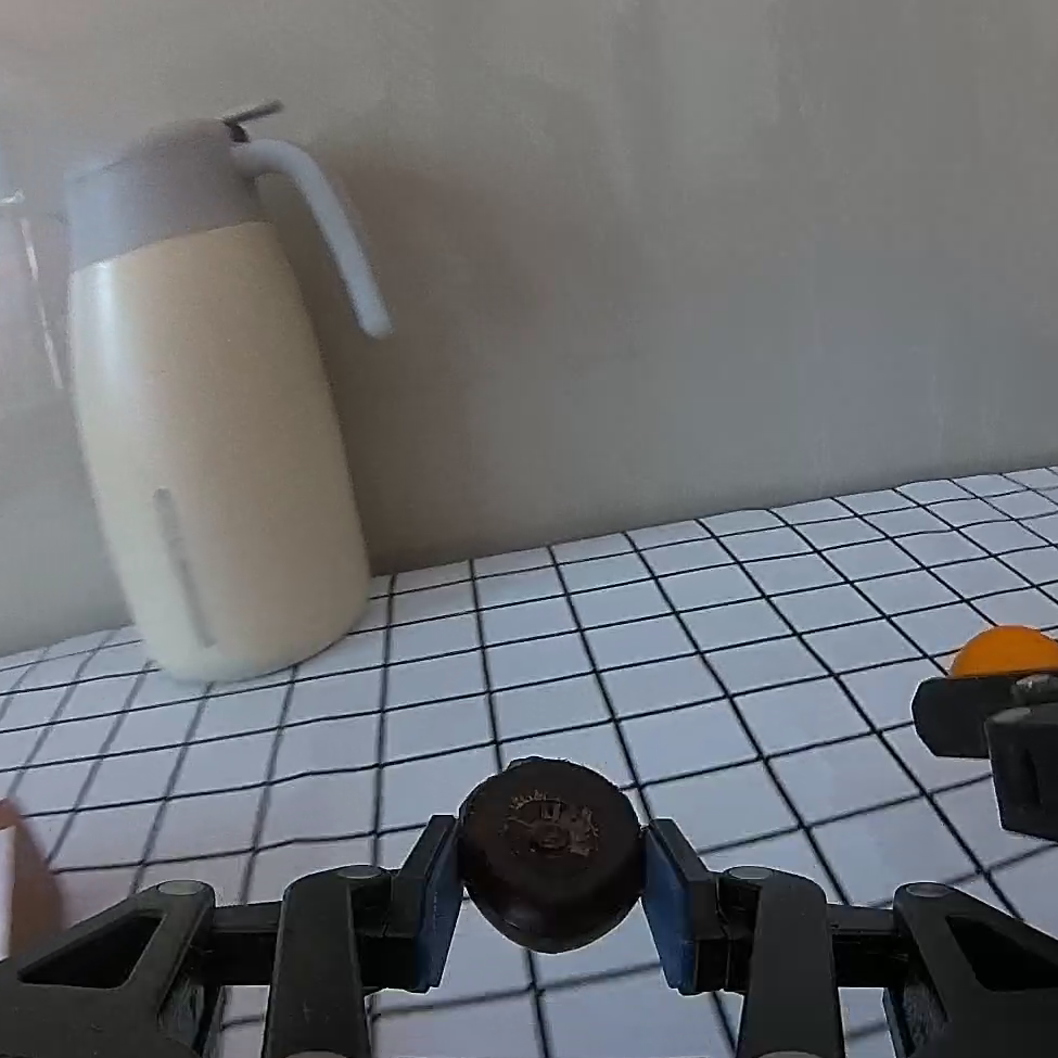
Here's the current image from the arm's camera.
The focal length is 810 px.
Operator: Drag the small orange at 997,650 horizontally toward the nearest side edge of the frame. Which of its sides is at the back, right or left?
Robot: Left
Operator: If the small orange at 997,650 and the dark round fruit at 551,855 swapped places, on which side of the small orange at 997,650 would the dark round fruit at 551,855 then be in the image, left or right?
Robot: Right
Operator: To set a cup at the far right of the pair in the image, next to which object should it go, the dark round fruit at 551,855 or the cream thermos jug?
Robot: The dark round fruit
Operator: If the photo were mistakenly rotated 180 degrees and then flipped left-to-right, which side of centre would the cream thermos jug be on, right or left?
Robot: Left
